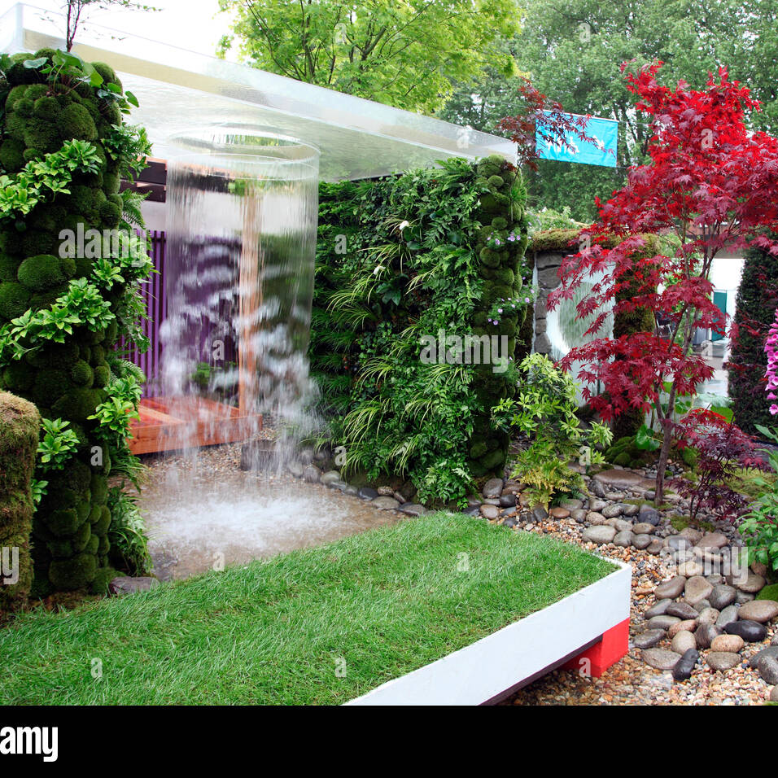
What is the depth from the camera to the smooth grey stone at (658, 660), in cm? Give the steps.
Edge pixels: (641, 652), (679, 660)
Real size across the line of sight ~ 20.6 cm
Size in pixels = sqrt((679 - 641)**2 + (660 - 652)**2) = 39 px
Focal length ~ 670 px
Depth = focal length * real size / size in pixels = 670 * 20.6 / 39 = 353.9 cm
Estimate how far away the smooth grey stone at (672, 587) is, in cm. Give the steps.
Edge pixels: (654, 594), (686, 578)
Real size across the line of sight ~ 22.0 cm
Size in pixels = sqrt((686 - 654)**2 + (594 - 578)**2) = 36 px
Depth = focal length * real size / size in pixels = 670 * 22.0 / 36 = 409.4 cm
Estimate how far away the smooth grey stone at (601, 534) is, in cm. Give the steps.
Edge pixels: (582, 533), (616, 533)
Real size across the line of sight ~ 24.1 cm
Size in pixels = 616 - 582 = 34 px
Depth = focal length * real size / size in pixels = 670 * 24.1 / 34 = 474.9 cm
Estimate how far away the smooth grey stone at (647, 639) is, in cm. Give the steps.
Edge pixels: (634, 646), (665, 631)
Real size across the line of sight ~ 19.4 cm
Size in pixels = sqrt((665 - 634)**2 + (646 - 631)**2) = 34 px
Depth = focal length * real size / size in pixels = 670 * 19.4 / 34 = 382.3 cm
